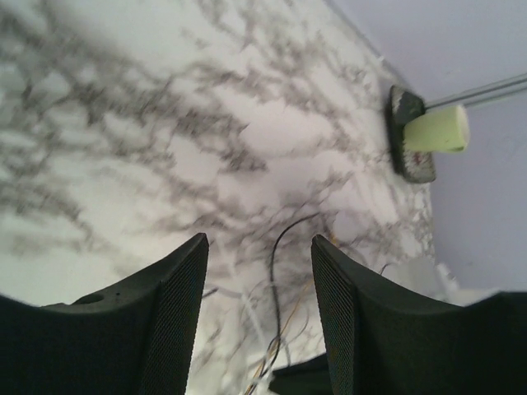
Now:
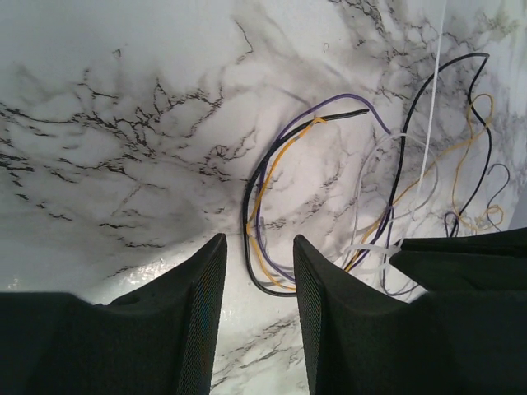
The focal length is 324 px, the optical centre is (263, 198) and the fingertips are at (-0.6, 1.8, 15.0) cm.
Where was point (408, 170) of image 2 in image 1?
[289, 302]
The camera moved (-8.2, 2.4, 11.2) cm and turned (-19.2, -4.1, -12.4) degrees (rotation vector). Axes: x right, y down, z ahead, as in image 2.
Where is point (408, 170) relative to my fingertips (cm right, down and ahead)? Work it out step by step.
Same point in image 1: (289, 302)
Lens distortion: small
Without the rotation = (289, 302) rotated by (19.2, 4.1, 12.4) degrees = (300, 197)
Parallax in x = 300 - 408 = -108 px
Pixels from centre = 300 - 263 = 37 px
Depth = (focal length * move right - pixels from centre * move ahead) / parallax = (324 * (-8.2) - 37 * 11.2) / (-108) = (-2656.8 - 414.4) / (-108) = -3071.2 / (-108) = 28.4 cm
Right of the camera = (x - centre x) * depth / focal length = (408 - 263) * 28.4 / 324 = 12.7 cm
Down from the camera = (y - centre y) * depth / focal length = (170 - 198) * 28.4 / 324 = -2.5 cm
Offset = (right, down, depth) - fingertips = (12.7, -2.5, 28.4) - (-0.6, 1.8, 15.0) = (13.3, -4.3, 13.4) cm
Would the fingertips close on that exact spot? no
